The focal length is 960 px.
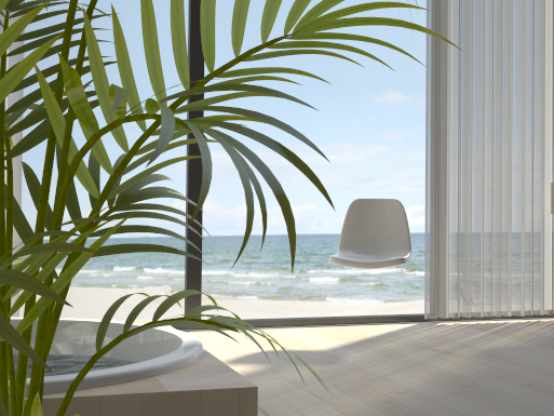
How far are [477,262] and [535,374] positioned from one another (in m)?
1.63

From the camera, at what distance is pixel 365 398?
3.17m

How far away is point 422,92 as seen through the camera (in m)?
15.5

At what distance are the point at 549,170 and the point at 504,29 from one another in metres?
0.83

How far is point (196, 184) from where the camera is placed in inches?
192

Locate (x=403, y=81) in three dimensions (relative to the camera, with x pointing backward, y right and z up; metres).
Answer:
(-15.46, 2.06, 2.06)

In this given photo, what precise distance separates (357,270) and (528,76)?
10.3 m

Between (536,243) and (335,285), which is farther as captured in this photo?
(335,285)

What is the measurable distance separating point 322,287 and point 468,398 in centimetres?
1229

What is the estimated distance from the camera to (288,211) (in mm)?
890

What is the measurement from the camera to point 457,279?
16.9ft

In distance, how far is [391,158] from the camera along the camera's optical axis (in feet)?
50.8

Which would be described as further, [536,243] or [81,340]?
[536,243]

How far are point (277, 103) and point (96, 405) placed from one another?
511 inches

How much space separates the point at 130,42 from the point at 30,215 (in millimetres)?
3065

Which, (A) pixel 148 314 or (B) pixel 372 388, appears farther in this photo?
(A) pixel 148 314

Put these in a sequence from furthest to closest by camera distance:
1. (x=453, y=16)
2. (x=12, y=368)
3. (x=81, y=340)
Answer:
1. (x=453, y=16)
2. (x=81, y=340)
3. (x=12, y=368)

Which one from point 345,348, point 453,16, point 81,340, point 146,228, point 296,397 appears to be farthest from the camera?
point 453,16

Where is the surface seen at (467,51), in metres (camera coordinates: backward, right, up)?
(-5.19, 1.05, 0.86)

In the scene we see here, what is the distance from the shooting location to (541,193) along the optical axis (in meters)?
5.30

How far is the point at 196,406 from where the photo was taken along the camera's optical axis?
2661 millimetres

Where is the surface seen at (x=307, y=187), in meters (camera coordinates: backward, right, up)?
(-15.43, 0.49, 0.33)

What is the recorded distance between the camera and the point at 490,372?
366cm
